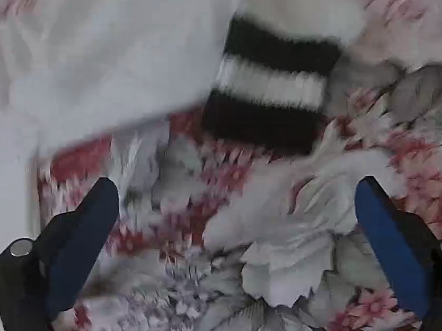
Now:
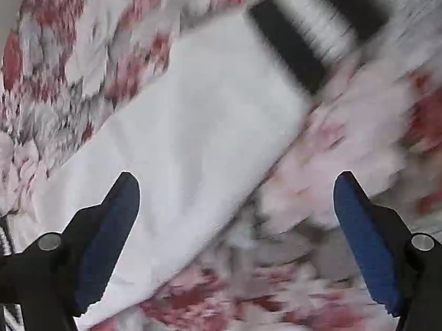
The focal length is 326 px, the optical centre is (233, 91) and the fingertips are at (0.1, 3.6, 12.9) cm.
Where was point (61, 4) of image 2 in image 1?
out of view
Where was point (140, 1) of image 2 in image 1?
out of view
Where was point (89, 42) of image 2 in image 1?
out of view
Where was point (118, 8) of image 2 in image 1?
out of view
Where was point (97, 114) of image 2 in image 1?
out of view
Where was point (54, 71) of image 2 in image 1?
out of view
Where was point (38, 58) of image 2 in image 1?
out of view
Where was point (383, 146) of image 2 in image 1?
out of view
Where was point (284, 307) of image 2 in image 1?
[356, 135]
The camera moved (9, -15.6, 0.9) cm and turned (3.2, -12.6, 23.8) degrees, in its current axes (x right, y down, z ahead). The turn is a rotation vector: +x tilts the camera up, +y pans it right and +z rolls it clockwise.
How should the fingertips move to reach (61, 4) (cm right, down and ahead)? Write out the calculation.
Same point in image 1: out of view, so can't triangulate
Depth ≈ 28.6 cm
Right of the camera ≈ -17.3 cm
Down from the camera ≈ -8.8 cm
From the fingertips = (right, down, depth) - fingertips = (-17.3, -8.8, 28.6) - (0.1, 3.6, 12.9) = (-17.4, -12.4, 15.7) cm
Between the fingers? no
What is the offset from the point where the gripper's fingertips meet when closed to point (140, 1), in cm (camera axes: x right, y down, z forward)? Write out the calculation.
Same point in image 1: out of view, so can't triangulate
Depth ≈ 24.8 cm
Right of the camera ≈ -7.6 cm
Down from the camera ≈ -7.3 cm
From the fingertips = (right, down, depth) - fingertips = (-7.6, -7.3, 24.8) - (0.1, 3.6, 12.9) = (-7.7, -10.9, 11.9) cm
Between the fingers? no
